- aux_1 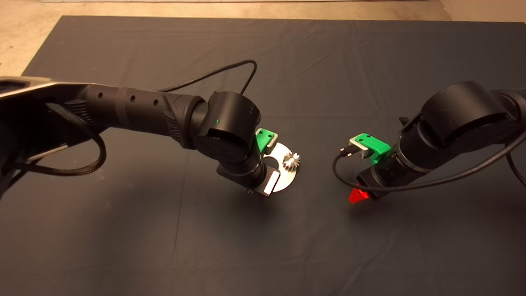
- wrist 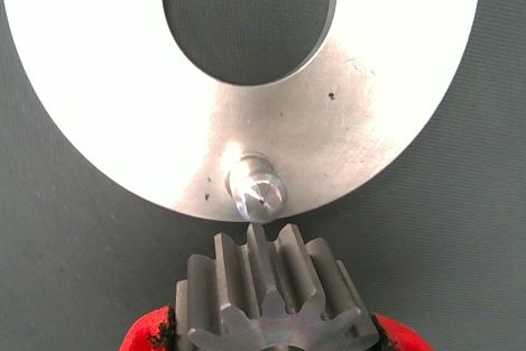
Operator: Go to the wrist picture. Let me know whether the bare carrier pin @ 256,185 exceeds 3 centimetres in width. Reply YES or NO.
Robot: NO
